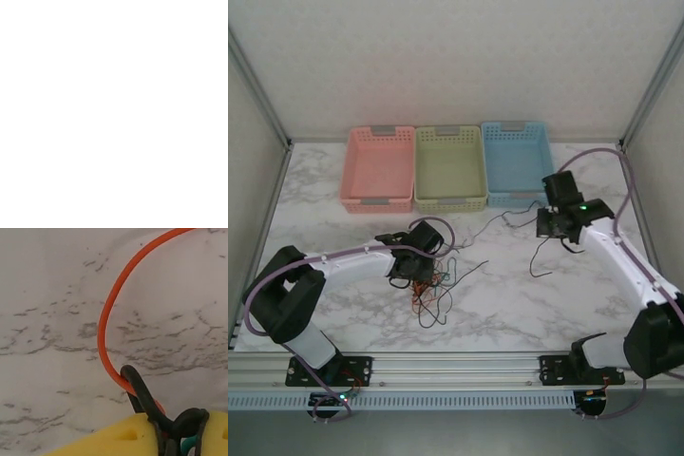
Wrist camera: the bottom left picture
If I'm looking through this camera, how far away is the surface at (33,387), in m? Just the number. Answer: 0.111
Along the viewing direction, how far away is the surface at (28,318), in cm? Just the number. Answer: 10.6
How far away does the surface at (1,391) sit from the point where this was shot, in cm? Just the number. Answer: 11.2
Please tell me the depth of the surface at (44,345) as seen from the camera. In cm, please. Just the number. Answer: 10.8
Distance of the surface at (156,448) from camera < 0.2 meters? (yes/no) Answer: yes
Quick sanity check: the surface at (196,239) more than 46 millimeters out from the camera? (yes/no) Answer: yes
